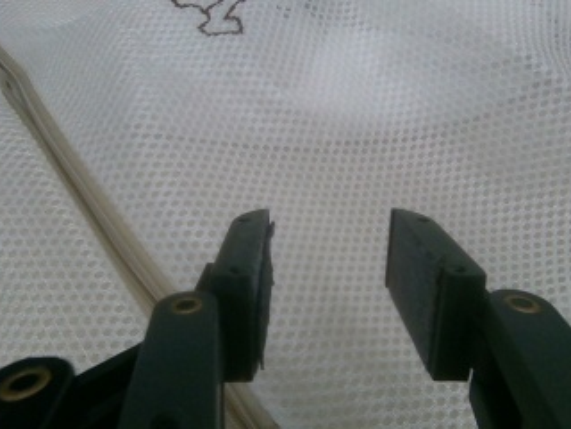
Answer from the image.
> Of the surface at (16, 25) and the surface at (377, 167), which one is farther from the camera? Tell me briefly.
The surface at (16, 25), it's more distant.
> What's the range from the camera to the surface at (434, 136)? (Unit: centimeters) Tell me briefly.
Roughly 18.7 cm from the viewpoint.
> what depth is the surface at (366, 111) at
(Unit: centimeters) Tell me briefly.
The surface at (366, 111) sits about 19.4 cm away.
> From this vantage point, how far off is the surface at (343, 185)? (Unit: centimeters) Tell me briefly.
Around 17.8 cm.
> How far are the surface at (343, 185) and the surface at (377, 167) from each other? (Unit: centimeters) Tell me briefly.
roughly 1.9 cm
